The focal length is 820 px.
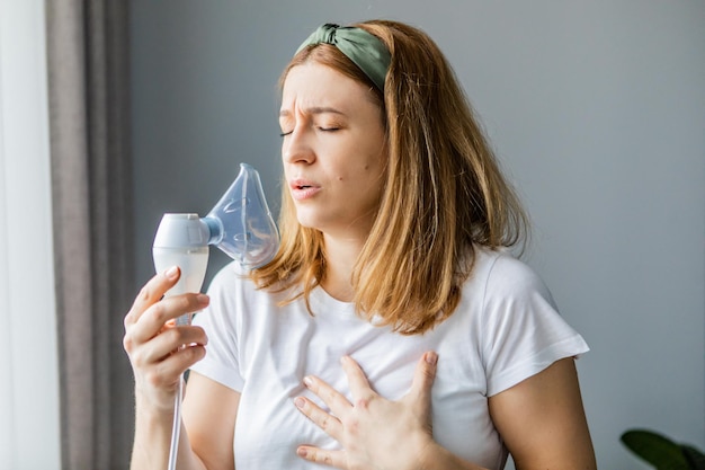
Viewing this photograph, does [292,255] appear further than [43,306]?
No

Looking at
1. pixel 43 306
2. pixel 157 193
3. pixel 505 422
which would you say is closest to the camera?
pixel 505 422

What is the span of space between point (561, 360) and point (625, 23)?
1.40 metres

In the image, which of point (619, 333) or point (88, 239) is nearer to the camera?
point (88, 239)

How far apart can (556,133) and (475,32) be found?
0.36 metres

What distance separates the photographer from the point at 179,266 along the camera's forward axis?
0.99 metres

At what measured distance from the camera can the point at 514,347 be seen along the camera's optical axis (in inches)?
46.3

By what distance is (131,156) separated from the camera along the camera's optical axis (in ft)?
7.22

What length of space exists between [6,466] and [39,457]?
12 centimetres

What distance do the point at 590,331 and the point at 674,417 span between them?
0.33 metres

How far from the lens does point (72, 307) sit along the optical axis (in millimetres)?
1873

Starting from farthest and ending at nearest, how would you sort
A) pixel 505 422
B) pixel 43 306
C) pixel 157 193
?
pixel 157 193 > pixel 43 306 > pixel 505 422

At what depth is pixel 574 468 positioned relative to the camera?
1.14 m

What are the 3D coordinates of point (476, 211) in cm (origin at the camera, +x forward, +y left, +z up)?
(134, -20, 4)

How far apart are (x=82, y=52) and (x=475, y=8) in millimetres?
1064

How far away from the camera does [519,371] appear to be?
116 centimetres

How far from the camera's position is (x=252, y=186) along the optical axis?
44.9 inches

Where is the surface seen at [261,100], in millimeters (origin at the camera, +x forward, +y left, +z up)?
(2295, 253, 374)

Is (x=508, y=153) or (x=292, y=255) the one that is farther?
(x=508, y=153)

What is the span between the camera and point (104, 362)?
1.97 metres

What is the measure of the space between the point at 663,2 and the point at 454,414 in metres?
1.57

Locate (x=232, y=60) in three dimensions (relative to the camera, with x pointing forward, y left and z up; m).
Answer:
(2.28, 0.33, 0.48)

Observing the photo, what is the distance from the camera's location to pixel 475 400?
1181 mm
